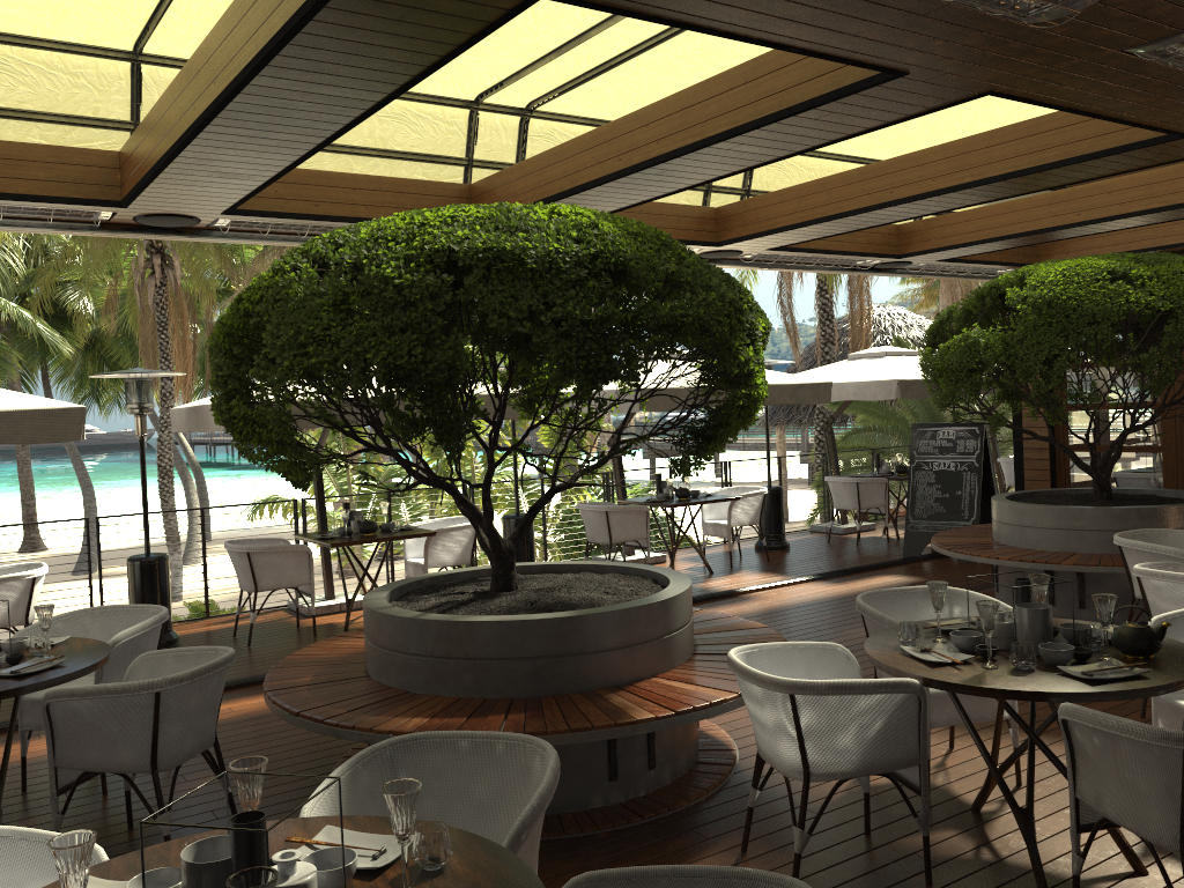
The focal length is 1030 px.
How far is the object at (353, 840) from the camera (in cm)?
229.9
